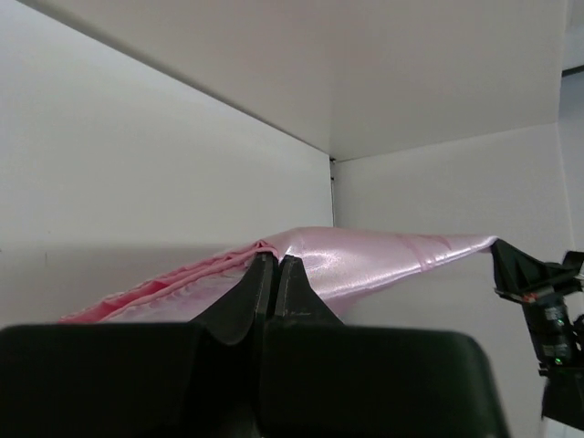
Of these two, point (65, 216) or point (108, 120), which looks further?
point (108, 120)

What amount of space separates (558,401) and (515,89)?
0.525m

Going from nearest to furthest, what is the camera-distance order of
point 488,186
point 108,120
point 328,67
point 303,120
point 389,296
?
1. point 108,120
2. point 328,67
3. point 303,120
4. point 488,186
5. point 389,296

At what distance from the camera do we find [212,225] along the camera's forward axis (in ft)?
2.126

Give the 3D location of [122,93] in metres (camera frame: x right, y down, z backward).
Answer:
(-0.252, -0.192, -0.529)

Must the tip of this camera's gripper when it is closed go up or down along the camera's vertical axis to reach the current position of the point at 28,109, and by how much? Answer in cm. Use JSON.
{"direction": "up", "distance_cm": 15.1}

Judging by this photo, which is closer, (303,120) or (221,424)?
(221,424)

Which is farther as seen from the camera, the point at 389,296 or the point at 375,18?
the point at 389,296

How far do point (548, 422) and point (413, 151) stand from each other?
2.231 ft

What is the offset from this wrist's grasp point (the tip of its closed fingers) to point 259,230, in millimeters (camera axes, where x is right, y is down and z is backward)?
(-62, 0, -607)

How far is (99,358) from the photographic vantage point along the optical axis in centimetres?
3.3

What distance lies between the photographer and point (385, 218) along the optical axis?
1021 mm

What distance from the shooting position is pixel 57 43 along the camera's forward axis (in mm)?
460

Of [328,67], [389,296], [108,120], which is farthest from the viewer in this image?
[389,296]

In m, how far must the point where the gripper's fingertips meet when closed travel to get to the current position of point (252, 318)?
0.067

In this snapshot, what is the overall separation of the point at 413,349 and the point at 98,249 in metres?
0.519

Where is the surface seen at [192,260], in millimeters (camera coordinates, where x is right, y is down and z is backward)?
(-167, 64, -603)

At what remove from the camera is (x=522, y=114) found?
0.764 metres

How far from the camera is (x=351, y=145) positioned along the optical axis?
38.27 inches

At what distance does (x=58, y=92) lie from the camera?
0.454 m

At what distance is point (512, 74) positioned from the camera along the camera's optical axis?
60.3 centimetres

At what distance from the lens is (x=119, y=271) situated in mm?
497

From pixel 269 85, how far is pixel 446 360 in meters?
0.669

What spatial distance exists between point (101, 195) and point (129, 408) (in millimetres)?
521

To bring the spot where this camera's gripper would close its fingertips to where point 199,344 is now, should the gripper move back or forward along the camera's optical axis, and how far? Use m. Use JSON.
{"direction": "back", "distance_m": 0.107}

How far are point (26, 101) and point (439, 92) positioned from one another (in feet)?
2.132

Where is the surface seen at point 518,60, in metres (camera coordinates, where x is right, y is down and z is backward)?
(0.361, -0.257, -0.564)
